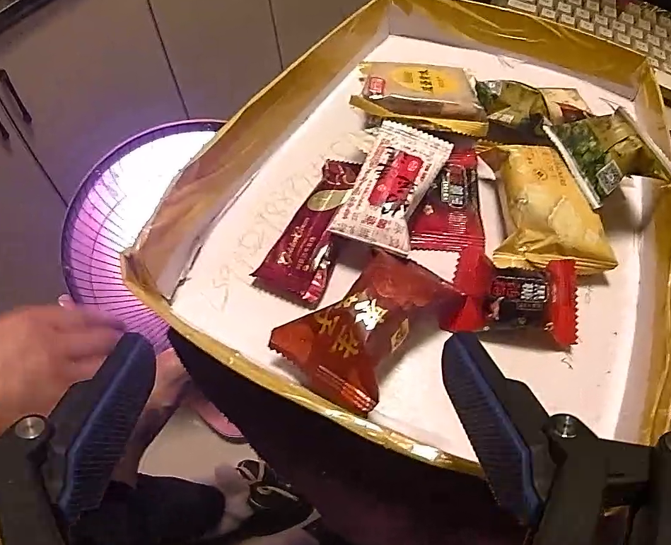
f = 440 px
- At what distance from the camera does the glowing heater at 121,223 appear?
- Maybe 52.3 cm.
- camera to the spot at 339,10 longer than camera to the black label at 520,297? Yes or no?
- Yes.
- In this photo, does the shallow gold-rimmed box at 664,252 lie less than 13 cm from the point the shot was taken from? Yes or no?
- No.
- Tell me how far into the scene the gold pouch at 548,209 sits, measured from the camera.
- 18.2 cm.
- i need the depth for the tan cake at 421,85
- About 23.3 cm.
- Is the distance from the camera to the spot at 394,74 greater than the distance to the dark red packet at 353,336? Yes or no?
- Yes.
